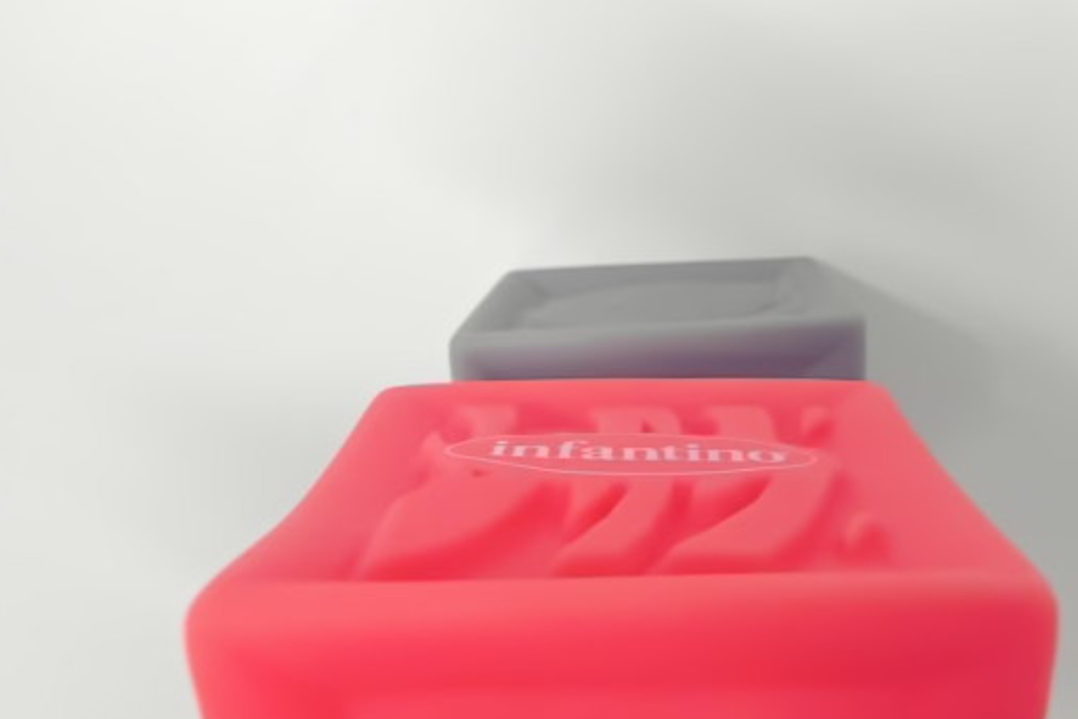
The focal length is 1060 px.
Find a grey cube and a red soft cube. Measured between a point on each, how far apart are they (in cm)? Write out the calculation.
Grey cube: pixel (662, 320), depth ≈ 13.9 cm
Red soft cube: pixel (625, 688), depth ≈ 7.0 cm
Difference in the image plane ≈ 3.1 cm
Depth difference = 13.9 − 7.0 = 6.9 cm
Straight-line distance = √(difference in the image plane² + depth difference²) = √(3.1² + 6.9²) = 7.6 cm
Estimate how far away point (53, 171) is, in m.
0.179
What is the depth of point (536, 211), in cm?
18.1
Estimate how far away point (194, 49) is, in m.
0.173
